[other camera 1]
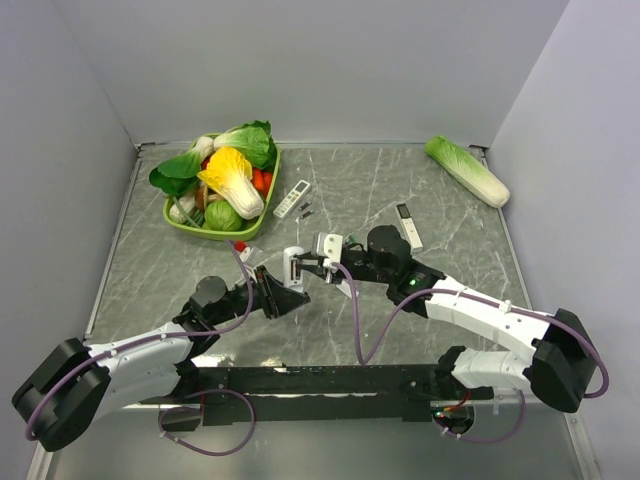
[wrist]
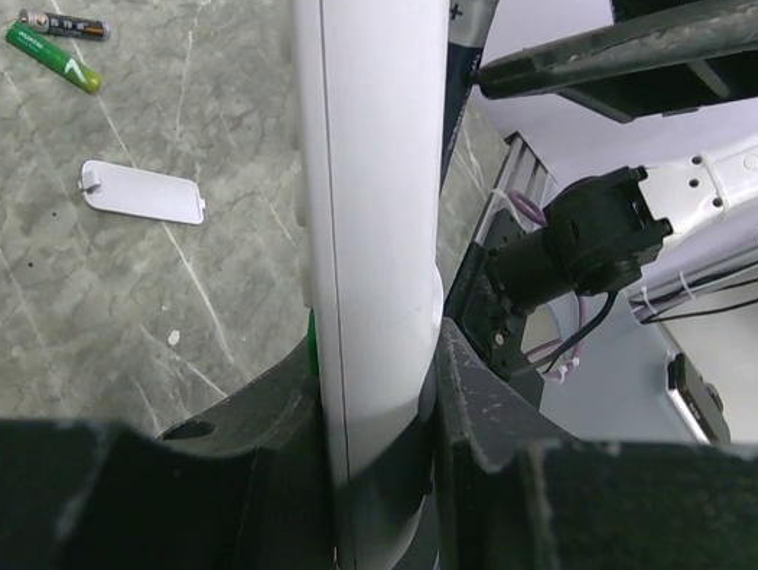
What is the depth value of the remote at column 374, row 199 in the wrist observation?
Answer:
72 mm
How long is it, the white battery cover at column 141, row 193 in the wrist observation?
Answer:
63 mm
